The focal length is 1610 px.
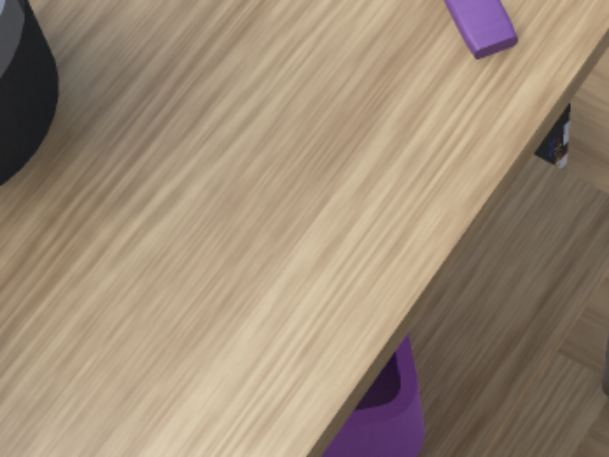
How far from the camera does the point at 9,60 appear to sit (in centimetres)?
44.0

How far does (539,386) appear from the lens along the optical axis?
2.737 ft

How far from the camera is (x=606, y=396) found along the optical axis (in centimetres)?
82.8

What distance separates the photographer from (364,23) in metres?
0.48
